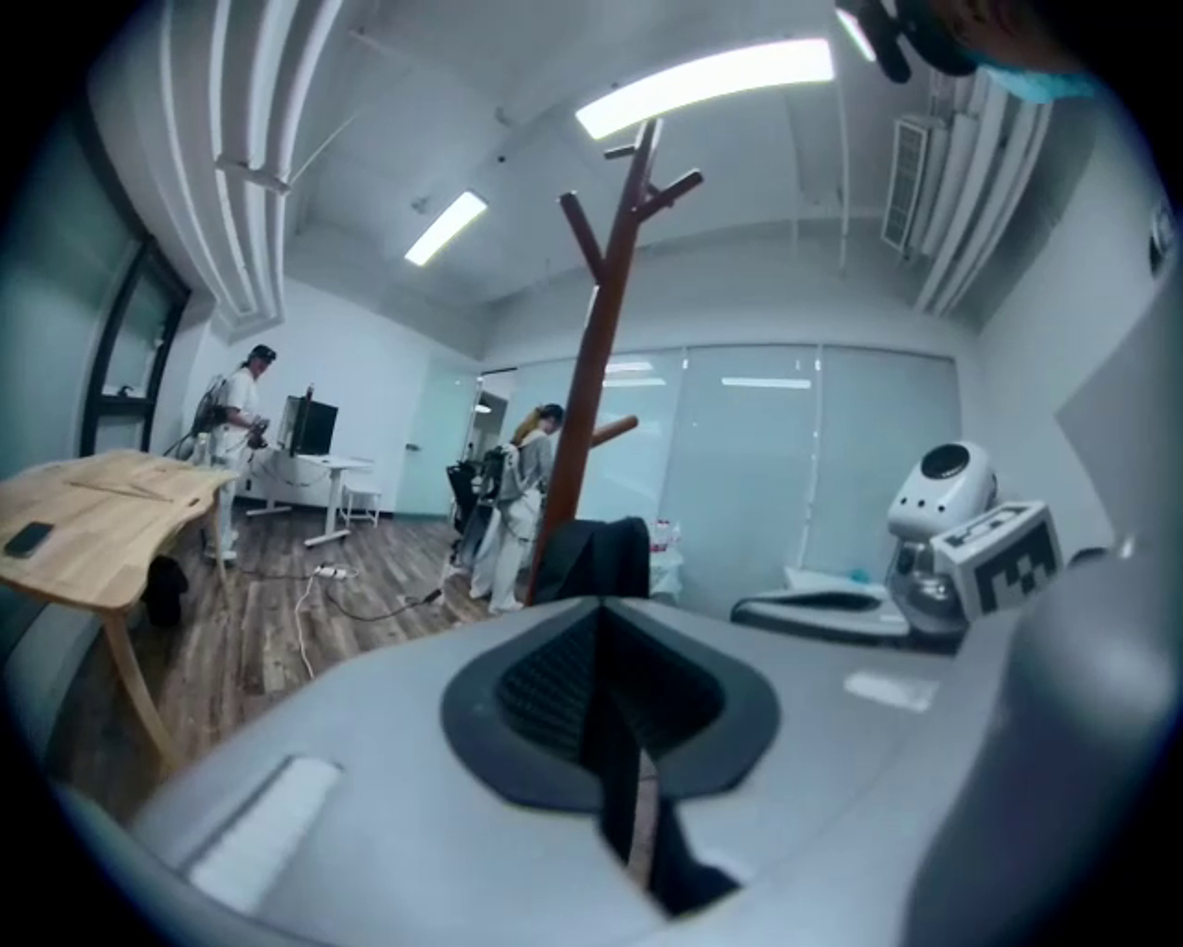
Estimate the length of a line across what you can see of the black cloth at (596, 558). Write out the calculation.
Real span: about 8.4 cm
Edge pixels: (540, 562), (649, 556)
Span in pixels = sqrt((649 - 540)^2 + (562 - 556)^2) = 109 px
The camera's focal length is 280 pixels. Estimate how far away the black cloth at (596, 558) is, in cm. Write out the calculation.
Distance = focal length * real span / span in pixels = 280 * 8.4 / 109 = 21.6 cm
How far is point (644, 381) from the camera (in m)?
2.56
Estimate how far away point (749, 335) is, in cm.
207.8
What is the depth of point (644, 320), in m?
2.64
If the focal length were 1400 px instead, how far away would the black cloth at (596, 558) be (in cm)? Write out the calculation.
Distance = focal length * real span / span in pixels = 1400 * 8.4 / 109 = 107.9 cm
